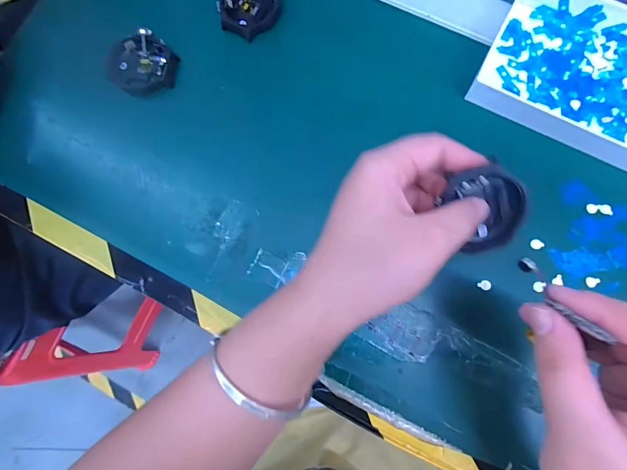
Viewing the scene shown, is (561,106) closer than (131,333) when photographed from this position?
Yes

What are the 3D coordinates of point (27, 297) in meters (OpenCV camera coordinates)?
(-0.399, 0.088, 0.485)

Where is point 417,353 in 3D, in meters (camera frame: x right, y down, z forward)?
(0.074, 0.084, 0.237)

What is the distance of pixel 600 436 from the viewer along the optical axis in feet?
0.425

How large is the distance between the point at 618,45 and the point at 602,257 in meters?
0.166

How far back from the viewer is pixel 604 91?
0.838 ft

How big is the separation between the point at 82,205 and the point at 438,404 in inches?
12.99

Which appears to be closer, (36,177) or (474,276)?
(474,276)

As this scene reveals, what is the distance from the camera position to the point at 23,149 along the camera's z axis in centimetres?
30.1

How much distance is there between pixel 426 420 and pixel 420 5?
324 mm

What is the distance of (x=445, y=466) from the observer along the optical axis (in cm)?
22.5

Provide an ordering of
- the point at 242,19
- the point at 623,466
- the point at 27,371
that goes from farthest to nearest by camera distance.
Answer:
1. the point at 27,371
2. the point at 242,19
3. the point at 623,466

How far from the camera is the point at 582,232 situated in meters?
0.246

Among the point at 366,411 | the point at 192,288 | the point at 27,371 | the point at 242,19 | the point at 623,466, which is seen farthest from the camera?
the point at 27,371

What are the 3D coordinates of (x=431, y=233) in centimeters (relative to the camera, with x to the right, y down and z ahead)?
(5.4, -0.1, 15.5)

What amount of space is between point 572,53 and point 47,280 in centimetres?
65.5

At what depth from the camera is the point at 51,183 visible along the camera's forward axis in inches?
12.25

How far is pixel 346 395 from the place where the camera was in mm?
234

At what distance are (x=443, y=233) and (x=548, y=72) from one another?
0.204 m

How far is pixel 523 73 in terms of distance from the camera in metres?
0.263

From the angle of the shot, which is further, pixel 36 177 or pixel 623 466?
pixel 36 177

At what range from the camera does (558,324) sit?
0.481 feet

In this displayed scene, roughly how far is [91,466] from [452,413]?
8.49 inches
